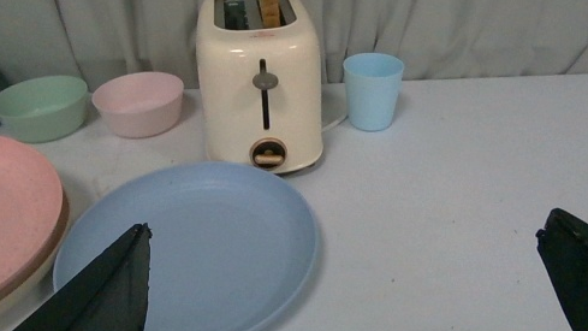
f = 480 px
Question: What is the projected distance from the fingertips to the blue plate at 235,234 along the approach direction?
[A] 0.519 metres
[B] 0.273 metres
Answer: [B] 0.273 metres

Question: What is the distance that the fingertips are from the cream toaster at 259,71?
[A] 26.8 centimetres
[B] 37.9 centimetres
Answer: [B] 37.9 centimetres

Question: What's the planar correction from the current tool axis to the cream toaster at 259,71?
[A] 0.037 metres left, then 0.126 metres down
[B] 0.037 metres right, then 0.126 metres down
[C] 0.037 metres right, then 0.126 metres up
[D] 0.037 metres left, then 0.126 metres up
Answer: [A] 0.037 metres left, then 0.126 metres down

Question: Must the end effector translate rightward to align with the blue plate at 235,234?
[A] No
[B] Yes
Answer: [A] No

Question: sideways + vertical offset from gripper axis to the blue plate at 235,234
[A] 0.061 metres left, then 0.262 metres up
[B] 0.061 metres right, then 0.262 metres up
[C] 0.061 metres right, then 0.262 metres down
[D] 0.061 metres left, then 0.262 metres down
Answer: [D] 0.061 metres left, then 0.262 metres down

